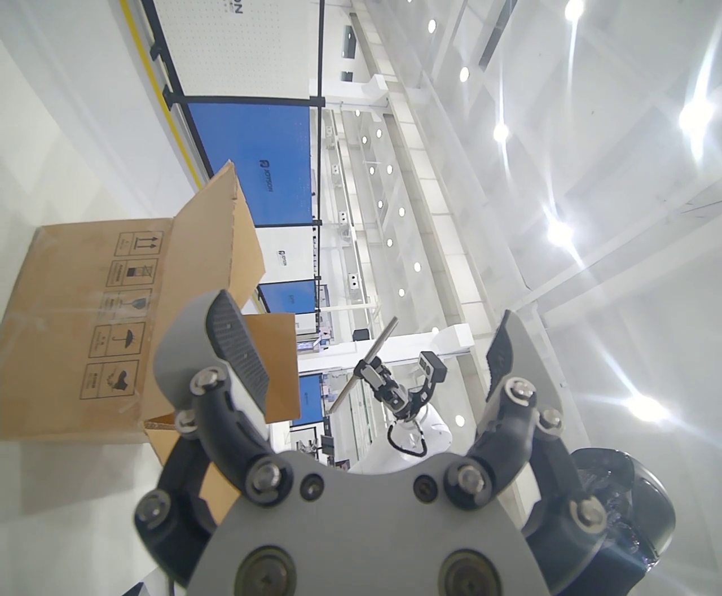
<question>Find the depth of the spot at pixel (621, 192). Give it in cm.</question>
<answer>Around 329.2 cm.</answer>
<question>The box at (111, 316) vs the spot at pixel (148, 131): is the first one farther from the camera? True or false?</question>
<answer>False.</answer>
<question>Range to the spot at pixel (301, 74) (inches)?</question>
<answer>Around 73.6 in.</answer>
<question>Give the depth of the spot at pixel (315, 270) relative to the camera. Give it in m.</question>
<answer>Around 3.981 m.</answer>
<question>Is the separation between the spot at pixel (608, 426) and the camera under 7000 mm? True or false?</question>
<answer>True.</answer>
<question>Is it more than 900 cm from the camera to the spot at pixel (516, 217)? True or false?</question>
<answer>False.</answer>
